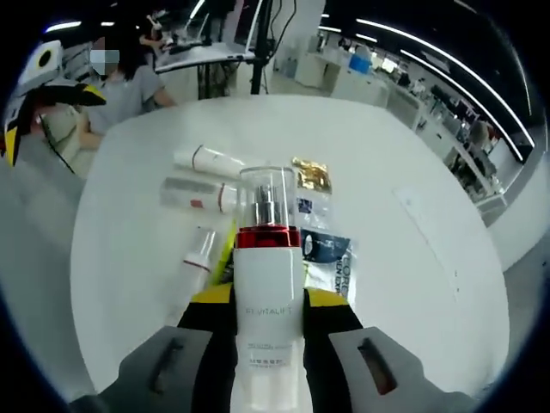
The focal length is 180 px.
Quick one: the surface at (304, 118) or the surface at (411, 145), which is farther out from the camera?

surface at (411, 145)

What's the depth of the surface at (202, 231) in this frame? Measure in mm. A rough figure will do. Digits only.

203

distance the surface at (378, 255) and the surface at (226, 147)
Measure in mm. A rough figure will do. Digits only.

300

